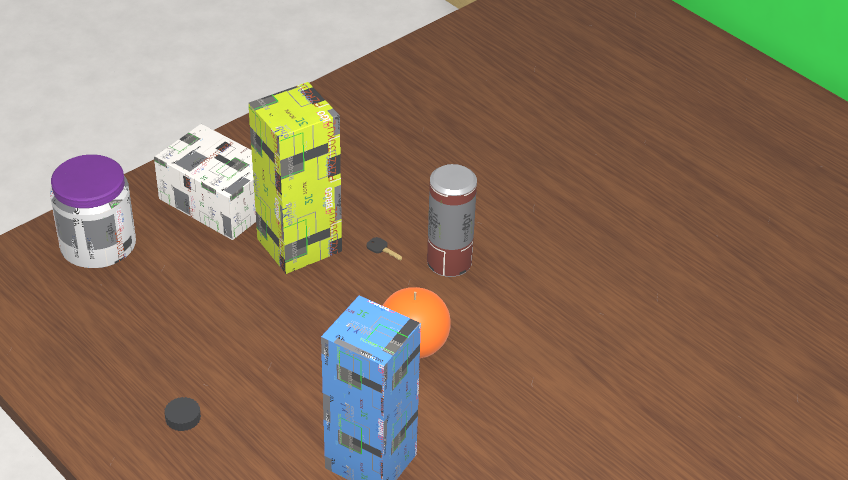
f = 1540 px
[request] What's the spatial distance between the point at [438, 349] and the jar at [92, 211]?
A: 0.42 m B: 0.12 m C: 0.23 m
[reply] A: 0.42 m
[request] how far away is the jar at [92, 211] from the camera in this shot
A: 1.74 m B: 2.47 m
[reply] A: 1.74 m
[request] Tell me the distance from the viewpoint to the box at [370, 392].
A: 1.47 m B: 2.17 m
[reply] A: 1.47 m
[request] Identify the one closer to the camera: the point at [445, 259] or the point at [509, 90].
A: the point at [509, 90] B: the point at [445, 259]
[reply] B: the point at [445, 259]
